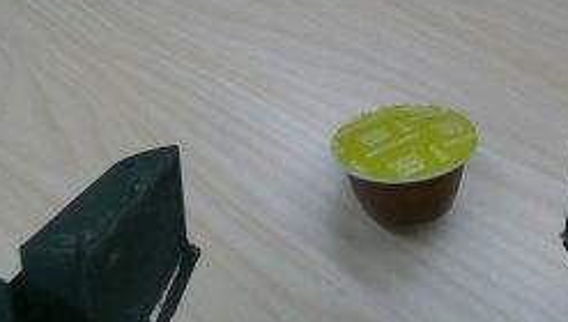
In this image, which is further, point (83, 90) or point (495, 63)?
point (83, 90)

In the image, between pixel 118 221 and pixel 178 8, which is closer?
pixel 118 221

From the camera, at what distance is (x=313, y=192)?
0.213 metres

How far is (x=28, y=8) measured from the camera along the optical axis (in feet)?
0.990

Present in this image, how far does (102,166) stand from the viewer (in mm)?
233

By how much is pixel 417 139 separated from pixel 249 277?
0.083 metres

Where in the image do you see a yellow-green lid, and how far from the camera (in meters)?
(408, 155), 0.173 meters

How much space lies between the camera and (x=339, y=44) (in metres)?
0.259

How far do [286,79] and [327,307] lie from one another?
0.377 ft

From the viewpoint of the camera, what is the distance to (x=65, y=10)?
29.8cm

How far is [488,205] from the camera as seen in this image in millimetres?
199

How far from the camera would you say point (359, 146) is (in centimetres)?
18.0

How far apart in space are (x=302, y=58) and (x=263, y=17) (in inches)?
1.58

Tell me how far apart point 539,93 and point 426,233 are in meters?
0.094

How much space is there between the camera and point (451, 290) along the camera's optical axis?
183 millimetres

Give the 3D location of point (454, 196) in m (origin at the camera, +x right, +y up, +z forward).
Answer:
(0.066, -0.014, 0.188)

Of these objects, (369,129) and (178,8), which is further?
(178,8)

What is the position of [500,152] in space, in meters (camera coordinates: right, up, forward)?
(0.095, 0.003, 0.212)
